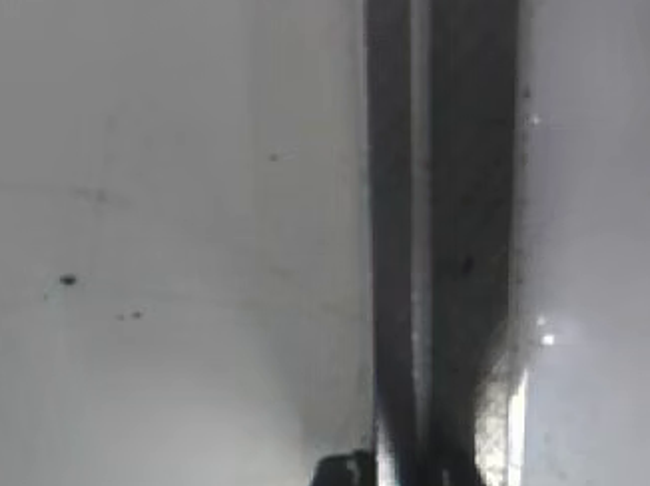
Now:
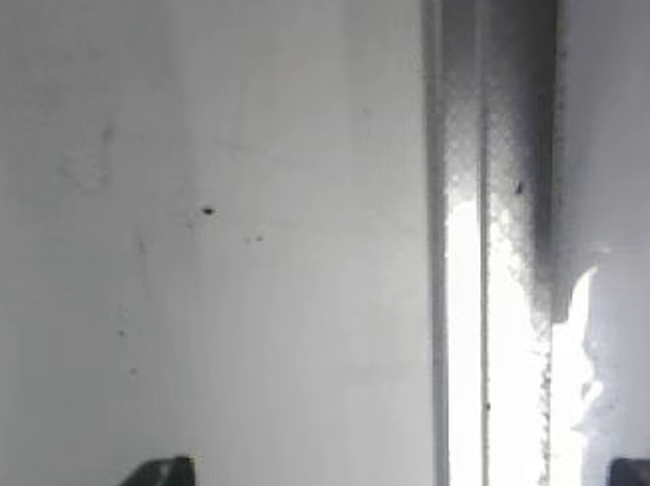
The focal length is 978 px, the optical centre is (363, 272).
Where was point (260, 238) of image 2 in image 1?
[136, 314]
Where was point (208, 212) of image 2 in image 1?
[67, 281]
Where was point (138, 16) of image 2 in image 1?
out of view
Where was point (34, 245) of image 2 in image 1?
out of view
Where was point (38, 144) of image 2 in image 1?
out of view
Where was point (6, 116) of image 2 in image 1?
out of view
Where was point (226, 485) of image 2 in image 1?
out of view
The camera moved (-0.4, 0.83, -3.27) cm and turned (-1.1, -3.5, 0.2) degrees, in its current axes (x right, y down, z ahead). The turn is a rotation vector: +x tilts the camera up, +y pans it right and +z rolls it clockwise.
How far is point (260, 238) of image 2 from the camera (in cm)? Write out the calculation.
Same point in image 1: (136, 314)
Lens distortion: small
Corrected for the turn = (136, 314) rotated by (1.1, 3.5, -0.2) degrees = (198, 295)
Parallax in x = 198 - 260 = -62 px
Pixels from centre = 198 - 363 = -165 px
Depth = (focal length · move right - pixels from centre · move ahead) / parallax = (978 · (-0.4) - (-165) · (-3.27)) / (-62) = (-391.2 - 539.55) / (-62) = -930.75 / (-62) = 15.0 cm
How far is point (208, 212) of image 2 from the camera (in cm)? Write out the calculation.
Same point in image 1: (67, 281)
Lens distortion: small
Corrected for the turn = (67, 281) rotated by (1.1, 3.5, -0.2) degrees = (131, 263)
Parallax in x = 131 - 208 = -77 px
Pixels from centre = 131 - 363 = -232 px
Depth = (focal length · move right - pixels from centre · move ahead) / parallax = (978 · (-0.4) - (-232) · (-3.27)) / (-77) = (-391.2 - 758.64) / (-77) = -1149.84 / (-77) = 14.9 cm
